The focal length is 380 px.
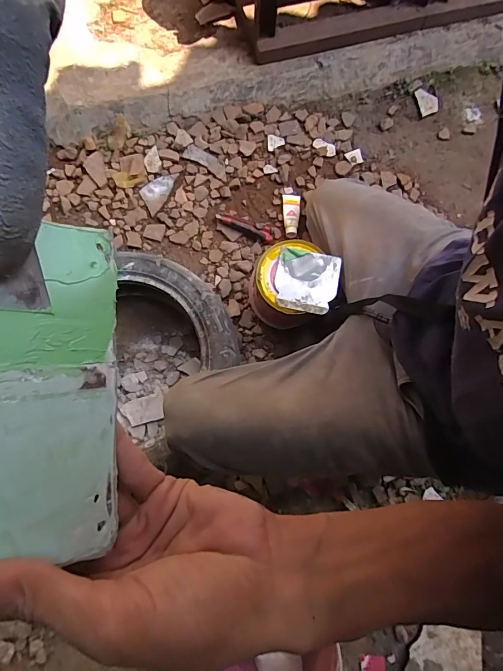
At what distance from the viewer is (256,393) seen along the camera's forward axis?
567 mm

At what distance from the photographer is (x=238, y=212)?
0.929 m

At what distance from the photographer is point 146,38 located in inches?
37.89

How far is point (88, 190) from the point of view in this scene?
0.905 m

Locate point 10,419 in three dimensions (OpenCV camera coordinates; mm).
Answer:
(-107, 37, 169)

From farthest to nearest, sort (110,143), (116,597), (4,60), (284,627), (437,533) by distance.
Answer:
(110,143), (437,533), (284,627), (116,597), (4,60)

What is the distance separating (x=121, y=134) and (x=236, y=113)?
296mm

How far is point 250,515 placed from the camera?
0.652 ft

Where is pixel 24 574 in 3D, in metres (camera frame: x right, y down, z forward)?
(-0.089, 0.093, 0.152)

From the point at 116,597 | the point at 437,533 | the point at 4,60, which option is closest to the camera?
the point at 4,60

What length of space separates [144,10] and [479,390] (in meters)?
1.226

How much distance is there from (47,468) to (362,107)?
3.671ft

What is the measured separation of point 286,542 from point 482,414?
0.788ft

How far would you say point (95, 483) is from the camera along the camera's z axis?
19.1 cm

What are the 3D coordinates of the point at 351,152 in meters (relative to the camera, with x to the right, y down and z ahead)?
(0.256, -0.470, 0.957)

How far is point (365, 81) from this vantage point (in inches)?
38.71

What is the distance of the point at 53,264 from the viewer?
18.9 cm

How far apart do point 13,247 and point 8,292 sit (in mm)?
27

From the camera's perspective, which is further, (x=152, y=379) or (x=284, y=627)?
(x=152, y=379)

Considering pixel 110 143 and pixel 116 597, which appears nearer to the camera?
pixel 116 597

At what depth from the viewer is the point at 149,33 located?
965 mm

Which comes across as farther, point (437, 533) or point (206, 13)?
point (206, 13)

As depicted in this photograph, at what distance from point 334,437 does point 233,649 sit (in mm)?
385
